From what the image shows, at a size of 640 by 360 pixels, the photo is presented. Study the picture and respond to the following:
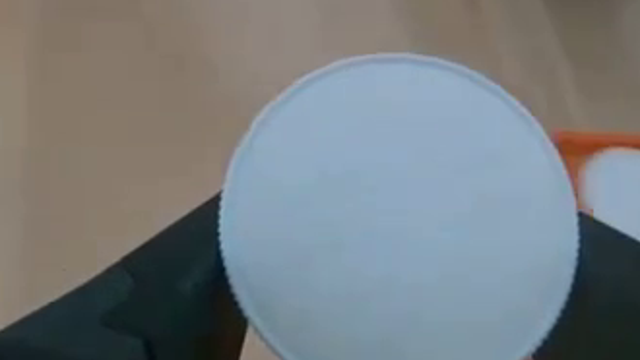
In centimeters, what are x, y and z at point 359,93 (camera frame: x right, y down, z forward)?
(0.5, -1.2, 8.5)

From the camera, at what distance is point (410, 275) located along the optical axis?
8.0 cm

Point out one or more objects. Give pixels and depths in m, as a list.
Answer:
- white cap [396, 225]: 0.081 m

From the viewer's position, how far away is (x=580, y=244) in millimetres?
85

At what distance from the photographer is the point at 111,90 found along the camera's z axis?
0.29 metres

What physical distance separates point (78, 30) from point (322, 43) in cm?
12.2

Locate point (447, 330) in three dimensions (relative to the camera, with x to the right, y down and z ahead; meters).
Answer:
(0.016, 0.018, 0.080)

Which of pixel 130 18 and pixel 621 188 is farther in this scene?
pixel 130 18

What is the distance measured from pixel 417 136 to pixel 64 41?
0.857ft

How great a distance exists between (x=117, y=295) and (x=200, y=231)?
2.0 cm

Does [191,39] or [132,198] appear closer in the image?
[132,198]

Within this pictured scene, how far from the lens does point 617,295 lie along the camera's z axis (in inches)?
2.84

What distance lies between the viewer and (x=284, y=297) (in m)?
0.08

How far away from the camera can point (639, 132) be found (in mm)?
335

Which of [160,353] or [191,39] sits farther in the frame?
[191,39]

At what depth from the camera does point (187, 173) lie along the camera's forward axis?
10.99 inches

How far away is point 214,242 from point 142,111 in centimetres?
21.8

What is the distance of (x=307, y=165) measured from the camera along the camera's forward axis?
8.3 cm
